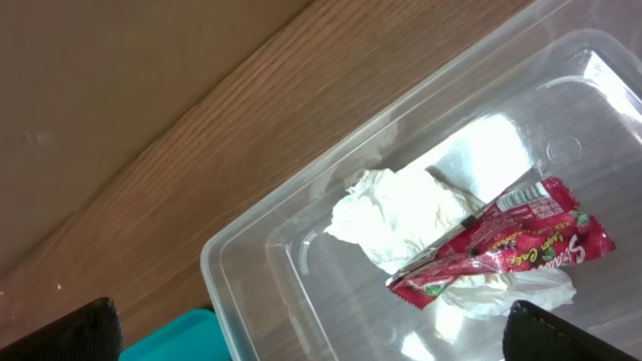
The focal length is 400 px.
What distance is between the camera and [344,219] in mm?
325

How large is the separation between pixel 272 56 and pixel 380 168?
0.173 meters

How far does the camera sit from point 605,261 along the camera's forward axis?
0.887 feet

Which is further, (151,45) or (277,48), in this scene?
(277,48)

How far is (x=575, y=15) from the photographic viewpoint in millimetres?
231

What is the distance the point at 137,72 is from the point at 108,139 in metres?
0.112

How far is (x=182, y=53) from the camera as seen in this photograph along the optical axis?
0.374 metres

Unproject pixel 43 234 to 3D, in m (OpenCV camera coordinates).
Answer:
(-0.407, 0.079, 0.575)

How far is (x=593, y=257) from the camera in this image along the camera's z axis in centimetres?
24.4

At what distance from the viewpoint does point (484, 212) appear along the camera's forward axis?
275mm

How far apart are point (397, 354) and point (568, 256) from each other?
0.512 feet

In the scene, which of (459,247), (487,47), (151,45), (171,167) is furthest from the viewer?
(171,167)

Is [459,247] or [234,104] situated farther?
[234,104]

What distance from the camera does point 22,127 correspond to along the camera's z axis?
1.200 ft

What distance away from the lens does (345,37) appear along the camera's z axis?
371 mm

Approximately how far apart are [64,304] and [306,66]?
478 millimetres

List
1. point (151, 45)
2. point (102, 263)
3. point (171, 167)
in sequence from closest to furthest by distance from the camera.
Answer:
point (151, 45) → point (171, 167) → point (102, 263)

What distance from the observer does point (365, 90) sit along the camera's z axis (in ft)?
1.180

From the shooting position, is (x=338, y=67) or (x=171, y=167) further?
(x=171, y=167)

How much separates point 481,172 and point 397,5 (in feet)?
0.533

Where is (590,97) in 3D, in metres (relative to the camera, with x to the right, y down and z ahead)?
(0.186, -0.058, 0.278)

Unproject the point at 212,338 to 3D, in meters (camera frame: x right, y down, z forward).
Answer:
(-0.114, 0.165, 0.418)

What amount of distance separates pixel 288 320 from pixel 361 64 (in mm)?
248
